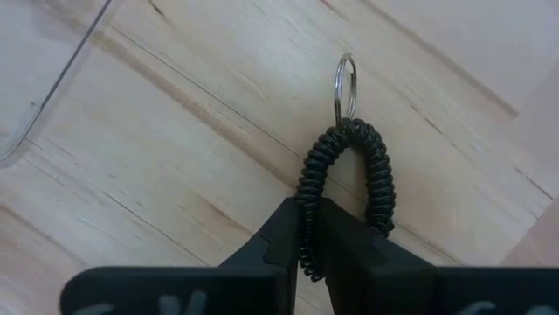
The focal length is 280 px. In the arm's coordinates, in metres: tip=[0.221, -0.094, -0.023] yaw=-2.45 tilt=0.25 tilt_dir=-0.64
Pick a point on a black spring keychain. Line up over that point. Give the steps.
Black spring keychain: at (350, 166)
Where the gripper would land: (308, 208)
Offset right in the picture ≈ 0.015 m
Offset up in the picture ≈ 0.018 m
Picture right, in the arm's axes = (cos(yaw), sin(yaw)) = (cos(-2.45), sin(-2.45)) = (-0.770, -0.638)
Picture up, in the arm's axes = (-sin(yaw), cos(yaw)) = (0.638, -0.770)
Move = offset right × picture right + offset up × picture up = 0.015 × (-0.770, -0.638) + 0.018 × (0.638, -0.770) = (0.000, -0.023) m
Goal = tip + move = (0.221, -0.094) + (0.000, -0.023) = (0.221, -0.117) m
Distance to move = √(0.000² + (-0.023)²) = 0.023 m
Lined up before the move (within 0.02 m)? 0.023 ≥ 0.02, so no
